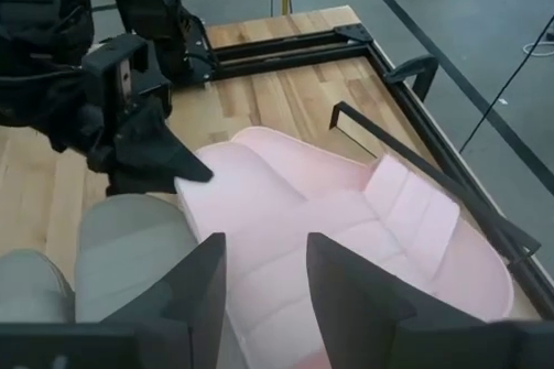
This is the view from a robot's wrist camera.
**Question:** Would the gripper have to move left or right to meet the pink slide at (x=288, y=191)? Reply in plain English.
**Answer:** Aligning the TCP with the pink slide at (x=288, y=191) requires a shift to the right.

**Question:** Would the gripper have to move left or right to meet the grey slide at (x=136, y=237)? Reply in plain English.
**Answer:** Aligning the TCP with the grey slide at (x=136, y=237) requires a shift to the left.

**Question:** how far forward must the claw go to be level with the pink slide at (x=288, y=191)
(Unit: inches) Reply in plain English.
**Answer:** The remaining forward travel before the fingers are even with the pink slide at (x=288, y=191) is 6.3 inches.

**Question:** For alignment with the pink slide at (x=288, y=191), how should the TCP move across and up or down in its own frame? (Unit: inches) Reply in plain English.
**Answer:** The sideways and vertical offset from the gripper's axis to the pink slide at (x=288, y=191) is 1.1 inches to the right and 1.8 inches down.

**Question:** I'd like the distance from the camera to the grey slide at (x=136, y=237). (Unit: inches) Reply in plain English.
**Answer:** The camera sees the grey slide at (x=136, y=237) at a depth of 11.1 inches.

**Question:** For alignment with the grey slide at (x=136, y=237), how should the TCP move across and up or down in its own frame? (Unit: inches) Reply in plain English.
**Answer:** The in-plane displacement from the gripper axis to the grey slide at (x=136, y=237) amounts to 3.6 inches to the left and 3.3 inches down.

